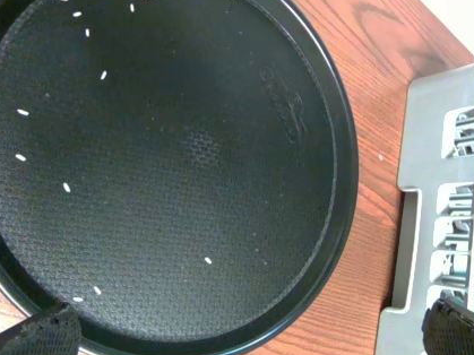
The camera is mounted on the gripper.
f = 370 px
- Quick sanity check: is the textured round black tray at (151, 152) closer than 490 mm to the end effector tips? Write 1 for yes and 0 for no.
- 1
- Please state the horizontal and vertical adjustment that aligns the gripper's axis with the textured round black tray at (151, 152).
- left: 83 mm; down: 31 mm
